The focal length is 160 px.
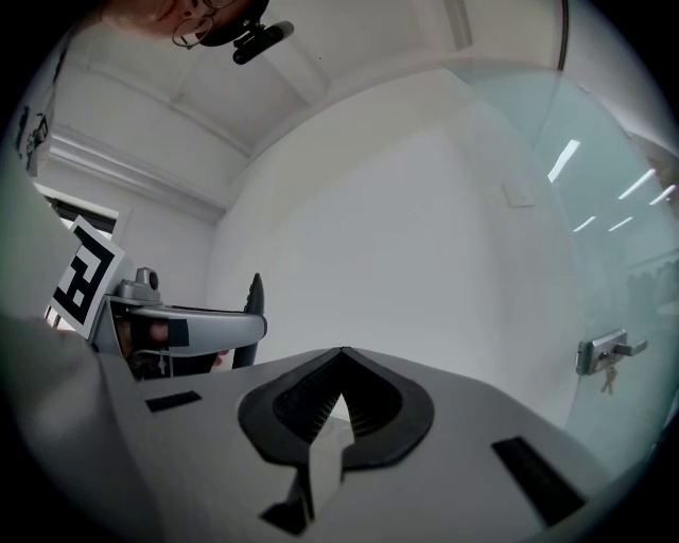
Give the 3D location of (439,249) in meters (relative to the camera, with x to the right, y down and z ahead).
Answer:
(0.268, -0.056, 0.399)

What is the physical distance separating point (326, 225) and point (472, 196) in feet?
1.68

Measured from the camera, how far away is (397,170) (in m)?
0.51

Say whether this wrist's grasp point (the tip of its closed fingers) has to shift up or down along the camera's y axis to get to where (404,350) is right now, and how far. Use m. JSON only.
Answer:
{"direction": "down", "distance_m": 0.167}

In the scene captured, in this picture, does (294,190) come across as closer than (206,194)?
Yes

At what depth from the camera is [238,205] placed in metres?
1.21

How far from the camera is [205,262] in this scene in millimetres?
1427

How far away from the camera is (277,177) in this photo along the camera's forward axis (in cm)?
92.9

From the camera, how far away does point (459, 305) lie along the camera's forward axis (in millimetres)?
348

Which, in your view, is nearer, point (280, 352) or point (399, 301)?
point (399, 301)

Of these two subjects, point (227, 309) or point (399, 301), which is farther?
point (227, 309)

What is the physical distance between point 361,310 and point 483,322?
13.27 inches

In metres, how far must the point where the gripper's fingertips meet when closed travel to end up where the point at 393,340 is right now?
0.37

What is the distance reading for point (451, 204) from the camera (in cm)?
39.7

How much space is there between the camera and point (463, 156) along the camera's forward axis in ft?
1.28

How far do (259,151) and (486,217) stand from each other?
2.37 m

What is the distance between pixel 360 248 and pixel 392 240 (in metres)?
0.11

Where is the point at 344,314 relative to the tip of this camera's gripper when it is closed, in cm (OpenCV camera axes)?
(1.4, 9.1, 40.1)

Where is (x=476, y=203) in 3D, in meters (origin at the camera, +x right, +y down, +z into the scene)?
(0.384, -0.192, 0.358)

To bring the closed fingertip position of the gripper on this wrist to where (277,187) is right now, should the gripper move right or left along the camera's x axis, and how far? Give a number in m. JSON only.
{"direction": "left", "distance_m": 0.396}

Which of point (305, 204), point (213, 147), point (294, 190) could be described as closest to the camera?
point (305, 204)

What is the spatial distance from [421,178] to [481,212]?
0.22 metres

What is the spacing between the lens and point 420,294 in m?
0.41

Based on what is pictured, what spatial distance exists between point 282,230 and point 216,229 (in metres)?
1.24

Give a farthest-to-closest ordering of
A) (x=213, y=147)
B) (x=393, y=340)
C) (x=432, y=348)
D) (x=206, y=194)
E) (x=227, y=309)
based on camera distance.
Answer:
(x=213, y=147)
(x=206, y=194)
(x=227, y=309)
(x=393, y=340)
(x=432, y=348)

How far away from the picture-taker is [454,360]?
0.33 meters

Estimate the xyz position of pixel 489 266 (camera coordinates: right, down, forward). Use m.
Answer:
(0.376, -0.009, 0.324)
